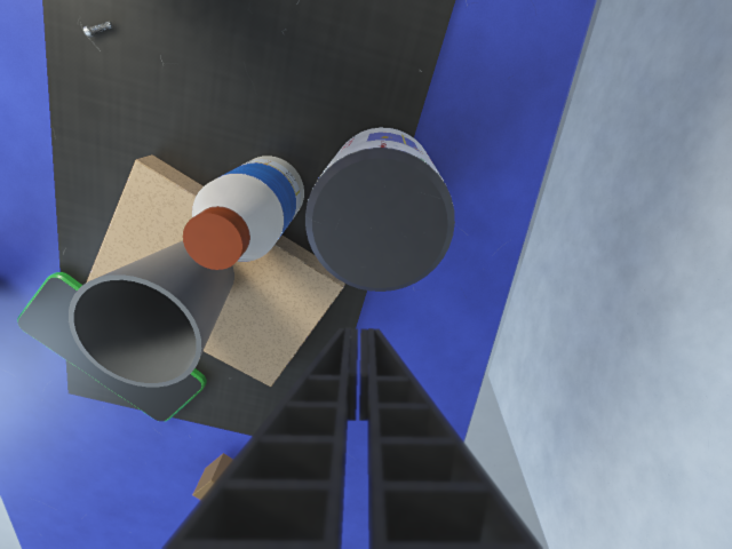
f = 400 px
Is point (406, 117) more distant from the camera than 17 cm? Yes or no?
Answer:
Yes
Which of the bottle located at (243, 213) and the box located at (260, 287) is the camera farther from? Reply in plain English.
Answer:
Farther: the box
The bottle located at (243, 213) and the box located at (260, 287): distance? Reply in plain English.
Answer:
It comes to 11.1 cm.
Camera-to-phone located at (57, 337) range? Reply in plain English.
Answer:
Around 36.0 cm.
